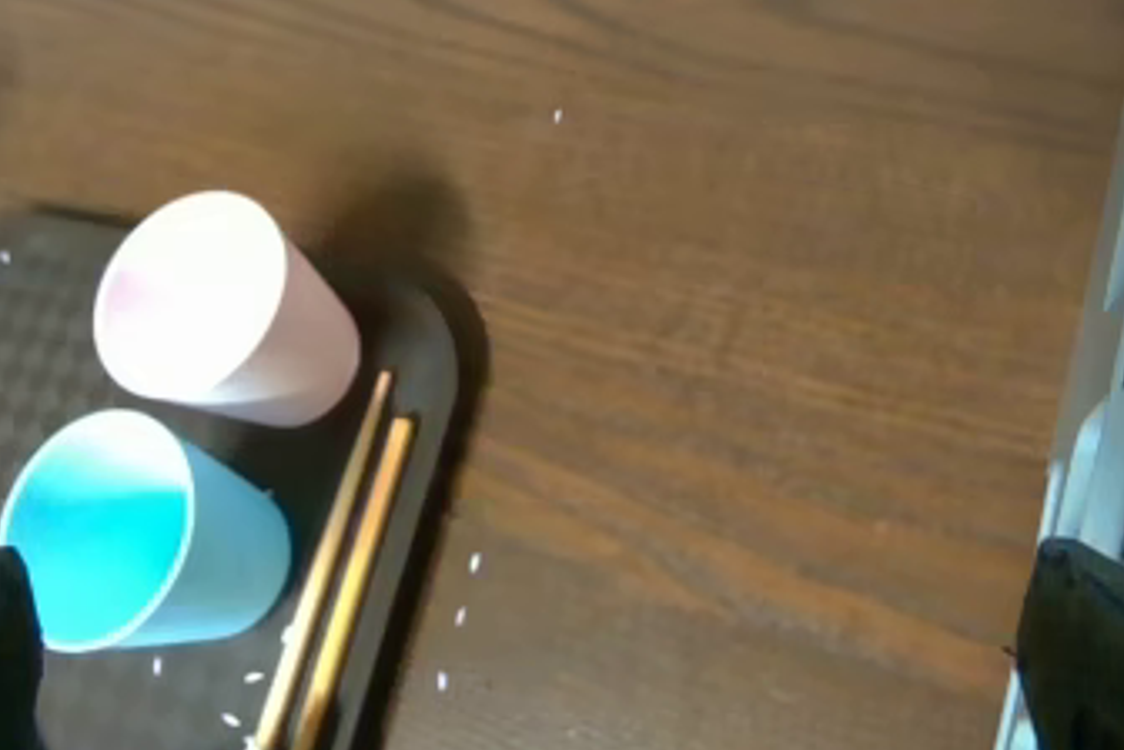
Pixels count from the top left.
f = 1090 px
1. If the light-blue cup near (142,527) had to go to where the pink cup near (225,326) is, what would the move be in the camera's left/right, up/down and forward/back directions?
right by 3.6 cm, then up by 7.6 cm, then back by 1.6 cm
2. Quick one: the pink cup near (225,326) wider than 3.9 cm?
yes
